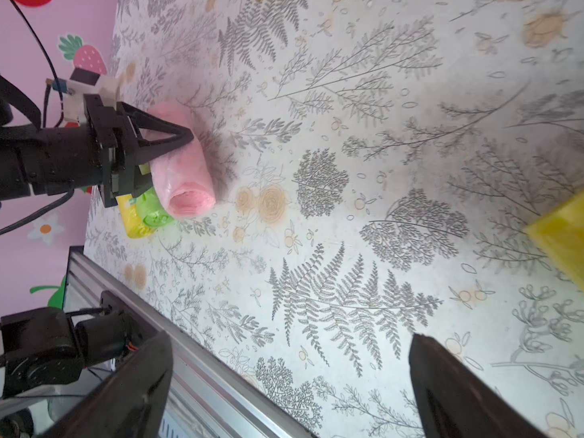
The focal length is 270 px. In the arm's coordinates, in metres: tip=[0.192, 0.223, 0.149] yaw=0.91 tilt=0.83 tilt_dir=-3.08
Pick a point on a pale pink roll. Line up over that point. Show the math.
Pale pink roll: pixel (181, 179)
Spot straight below the gripper: (398, 292)
Gap right in the picture ≈ -0.203 m
Gap up in the picture ≈ 0.097 m
Picture right, in the arm's axes = (cos(yaw), sin(yaw)) = (cos(0.91), sin(0.91)) = (0.614, 0.790)
Picture up, in the arm's axes = (-sin(yaw), cos(yaw)) = (-0.790, 0.614)
Move = gap right · picture right + gap up · picture up = -0.203 · (0.614, 0.790) + 0.097 · (-0.790, 0.614) = (-0.201, -0.101) m
Goal = tip + move = (0.192, 0.223) + (-0.201, -0.101) = (-0.009, 0.122) m
Distance to move = √((-0.201)² + (-0.101)²) = 0.225 m
Lined up before the move (within 0.02 m)? 0.225 ≥ 0.02, so no
